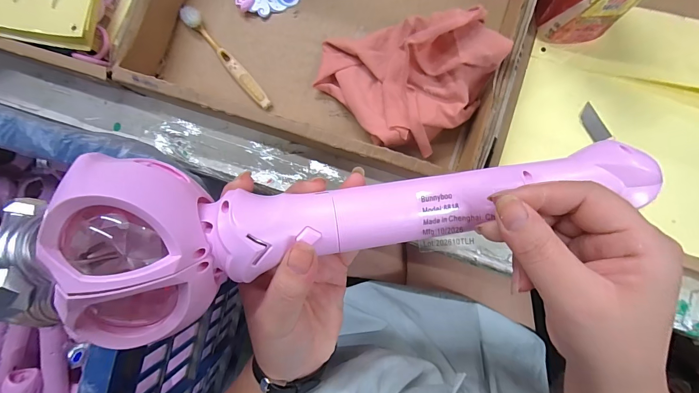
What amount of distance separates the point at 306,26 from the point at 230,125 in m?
0.133

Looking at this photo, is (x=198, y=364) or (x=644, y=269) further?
(x=198, y=364)

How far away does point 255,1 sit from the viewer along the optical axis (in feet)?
1.184

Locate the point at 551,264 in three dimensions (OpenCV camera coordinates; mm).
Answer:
(94, 32, 158)

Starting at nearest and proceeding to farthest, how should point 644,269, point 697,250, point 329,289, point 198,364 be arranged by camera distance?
point 644,269
point 329,289
point 697,250
point 198,364

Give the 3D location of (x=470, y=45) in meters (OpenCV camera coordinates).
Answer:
(0.100, -0.126, 0.284)

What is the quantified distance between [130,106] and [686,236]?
1.905ft

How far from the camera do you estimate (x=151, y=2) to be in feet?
1.100

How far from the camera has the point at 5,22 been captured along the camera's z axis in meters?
0.315

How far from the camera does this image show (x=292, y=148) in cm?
35.8

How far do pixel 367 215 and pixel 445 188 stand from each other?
4.7 centimetres

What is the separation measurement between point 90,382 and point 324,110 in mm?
314

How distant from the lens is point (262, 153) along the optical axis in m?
0.360

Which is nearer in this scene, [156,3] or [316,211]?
[316,211]

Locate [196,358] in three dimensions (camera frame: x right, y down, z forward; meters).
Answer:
(-0.214, 0.226, 0.468)

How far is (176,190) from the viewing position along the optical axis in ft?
0.565

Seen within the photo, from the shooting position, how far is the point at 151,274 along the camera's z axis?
0.154 meters

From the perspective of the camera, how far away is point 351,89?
1.075 feet

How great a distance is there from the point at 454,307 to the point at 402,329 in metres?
0.076

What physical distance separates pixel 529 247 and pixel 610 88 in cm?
27.3

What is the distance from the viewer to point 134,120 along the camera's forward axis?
1.220ft

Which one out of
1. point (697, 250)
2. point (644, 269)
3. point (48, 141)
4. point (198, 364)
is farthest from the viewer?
point (198, 364)

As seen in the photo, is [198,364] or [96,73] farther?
[198,364]
